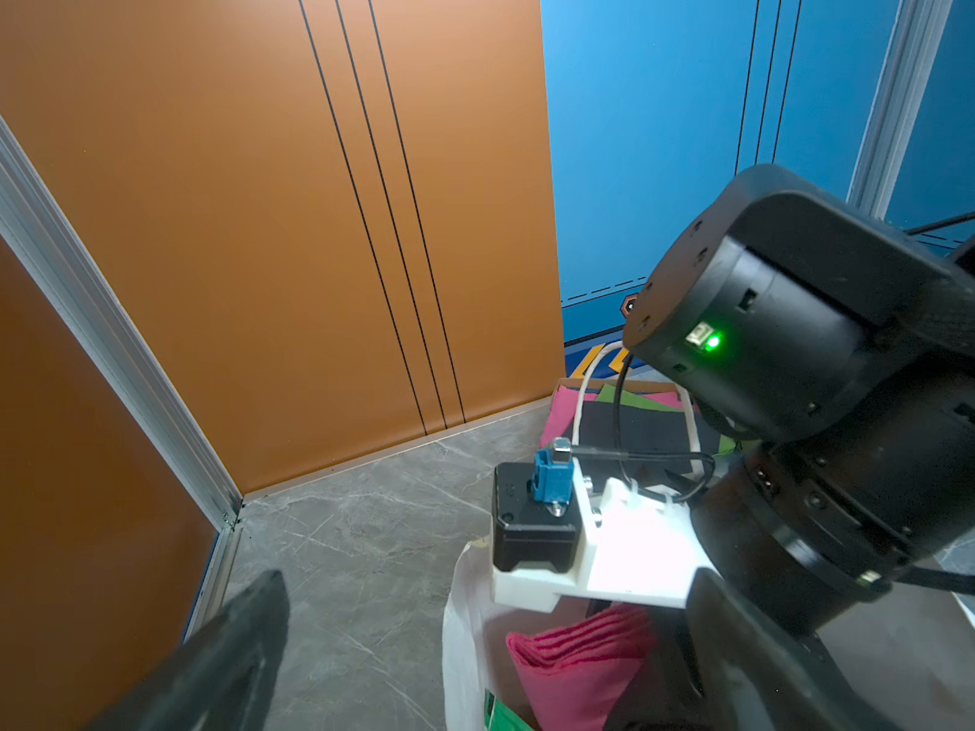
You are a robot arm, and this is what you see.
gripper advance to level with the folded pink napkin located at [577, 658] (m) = 0.060
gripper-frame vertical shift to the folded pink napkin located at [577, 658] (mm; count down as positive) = +134
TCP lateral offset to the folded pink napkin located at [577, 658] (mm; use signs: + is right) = +47
